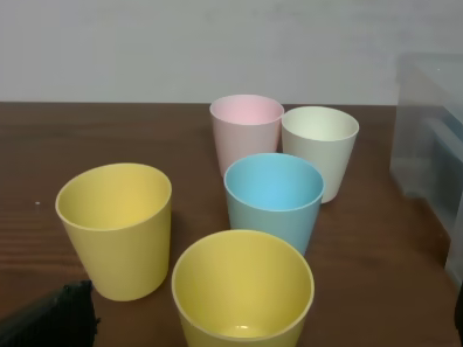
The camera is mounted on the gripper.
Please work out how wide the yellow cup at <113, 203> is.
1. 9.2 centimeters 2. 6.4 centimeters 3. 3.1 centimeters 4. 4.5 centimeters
2.
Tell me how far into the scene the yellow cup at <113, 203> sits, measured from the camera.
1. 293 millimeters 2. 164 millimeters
1.
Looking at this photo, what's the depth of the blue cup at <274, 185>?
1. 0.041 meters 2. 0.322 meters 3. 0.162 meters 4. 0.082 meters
2.
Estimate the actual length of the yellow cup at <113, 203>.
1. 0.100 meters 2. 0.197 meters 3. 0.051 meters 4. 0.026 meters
1.
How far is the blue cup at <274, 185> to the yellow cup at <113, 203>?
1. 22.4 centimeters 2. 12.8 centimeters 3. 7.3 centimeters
2.
